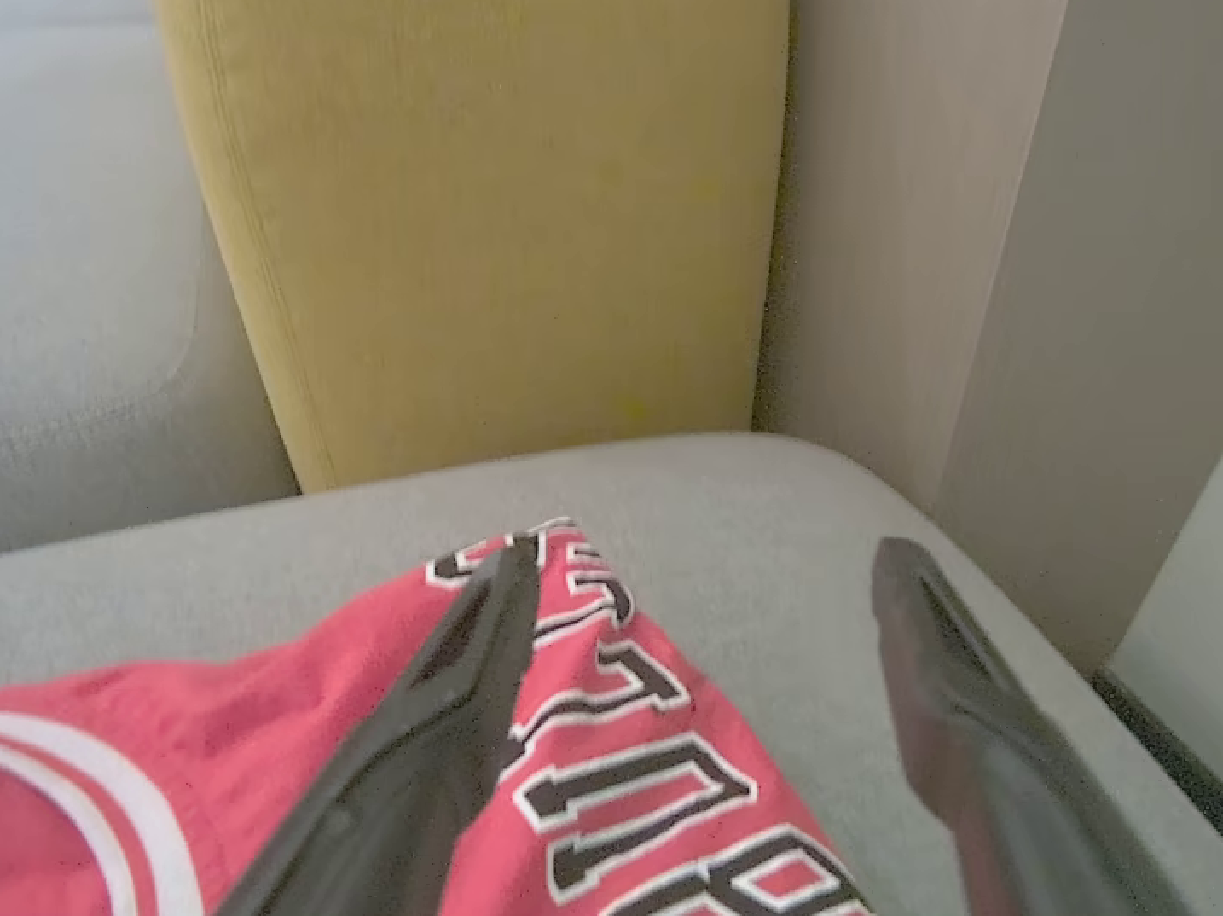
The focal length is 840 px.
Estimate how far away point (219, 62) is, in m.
0.357
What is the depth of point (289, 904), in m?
0.061
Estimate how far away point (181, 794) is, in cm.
17.1
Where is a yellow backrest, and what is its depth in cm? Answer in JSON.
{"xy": [469, 145], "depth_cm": 39.3}
